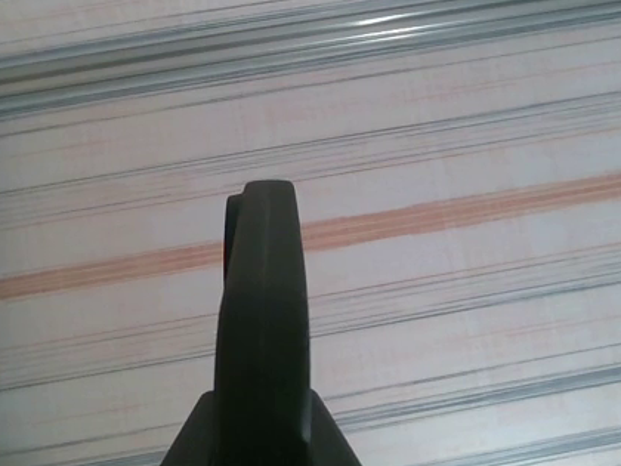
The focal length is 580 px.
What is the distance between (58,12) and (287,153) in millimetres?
312

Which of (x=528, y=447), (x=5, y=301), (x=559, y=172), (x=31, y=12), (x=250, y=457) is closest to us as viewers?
(x=250, y=457)

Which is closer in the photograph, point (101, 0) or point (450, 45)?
point (101, 0)

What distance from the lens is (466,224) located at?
74.9 cm

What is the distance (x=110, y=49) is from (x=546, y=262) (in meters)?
0.605

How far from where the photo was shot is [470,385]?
0.725 metres

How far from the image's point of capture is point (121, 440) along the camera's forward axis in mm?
665

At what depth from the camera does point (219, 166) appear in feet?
2.356

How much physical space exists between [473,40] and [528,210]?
0.233m

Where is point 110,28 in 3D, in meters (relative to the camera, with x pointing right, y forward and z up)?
(-0.235, 0.649, 0.240)

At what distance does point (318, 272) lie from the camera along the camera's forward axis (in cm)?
71.7

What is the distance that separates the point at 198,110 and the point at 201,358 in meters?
0.310

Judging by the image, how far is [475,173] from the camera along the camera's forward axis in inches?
29.84

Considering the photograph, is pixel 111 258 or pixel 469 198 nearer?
pixel 111 258

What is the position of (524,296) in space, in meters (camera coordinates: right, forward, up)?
(0.262, 0.747, -0.078)

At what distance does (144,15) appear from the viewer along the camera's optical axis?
636 mm

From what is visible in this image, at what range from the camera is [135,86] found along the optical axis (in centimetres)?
71.2

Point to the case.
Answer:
[263,357]
